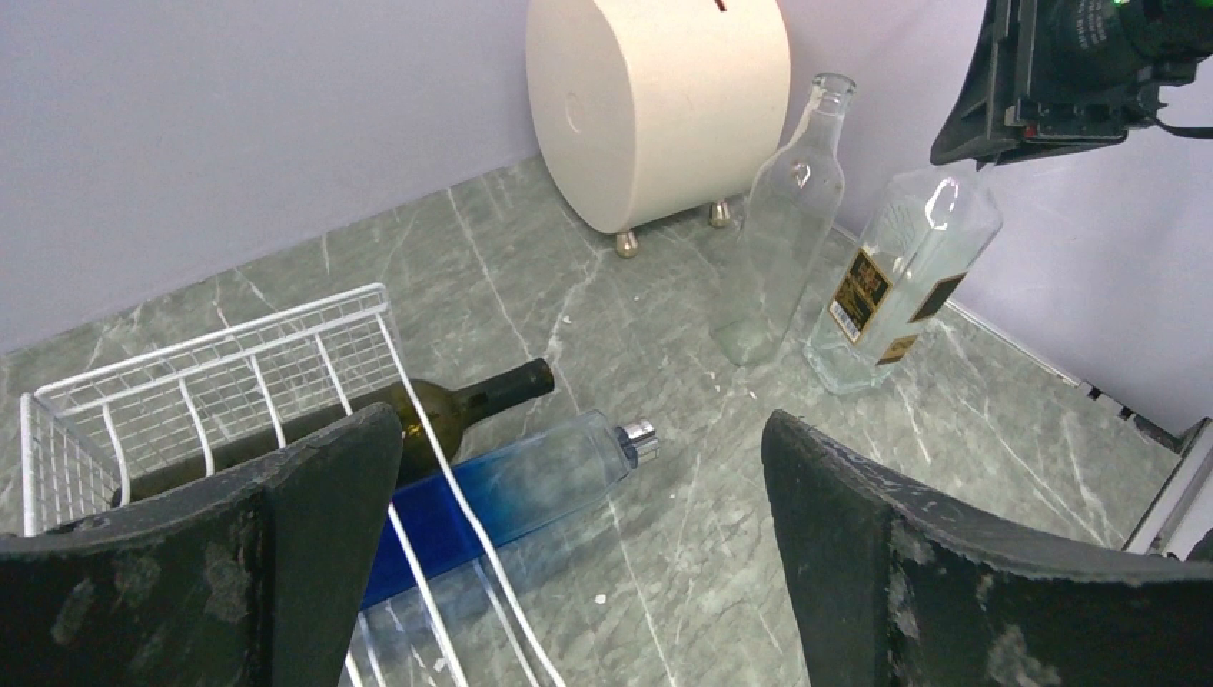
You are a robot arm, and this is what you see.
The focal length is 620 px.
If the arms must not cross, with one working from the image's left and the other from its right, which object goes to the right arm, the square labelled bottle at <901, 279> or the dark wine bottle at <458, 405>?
The square labelled bottle.

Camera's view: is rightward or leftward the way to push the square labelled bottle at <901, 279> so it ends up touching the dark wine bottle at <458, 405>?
Leftward.

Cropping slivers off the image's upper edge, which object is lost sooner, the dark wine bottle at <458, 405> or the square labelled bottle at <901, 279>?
The square labelled bottle.

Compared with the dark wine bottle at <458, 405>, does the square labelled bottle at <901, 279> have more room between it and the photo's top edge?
No.

